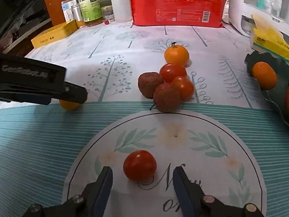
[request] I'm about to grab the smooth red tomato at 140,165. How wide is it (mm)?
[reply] That'd be about 27 millimetres.
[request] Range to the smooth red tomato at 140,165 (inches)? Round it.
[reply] Roughly 5 inches from the viewpoint.
